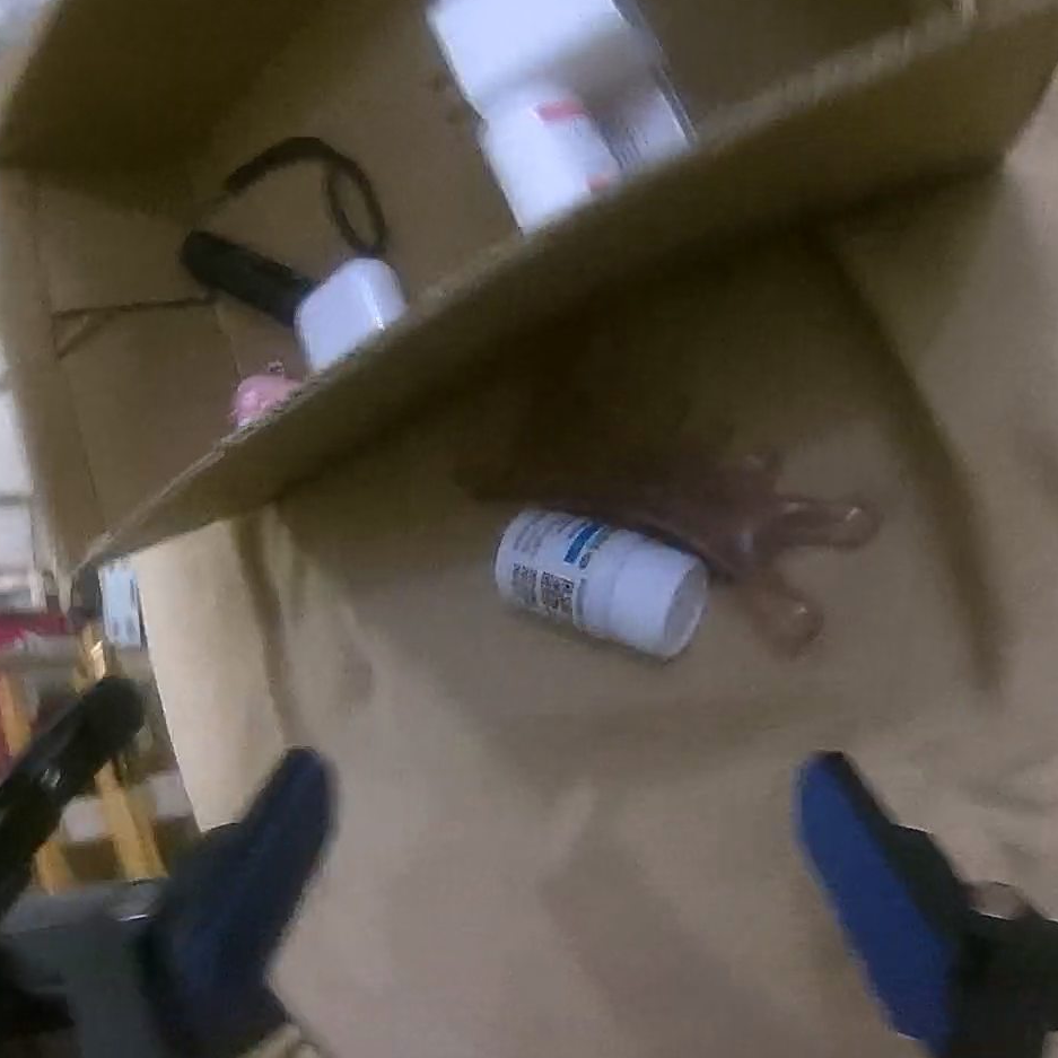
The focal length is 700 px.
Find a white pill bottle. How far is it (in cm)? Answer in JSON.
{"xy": [600, 580], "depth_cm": 15.8}
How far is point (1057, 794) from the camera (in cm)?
11.2
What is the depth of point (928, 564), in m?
0.131
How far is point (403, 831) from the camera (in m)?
0.223
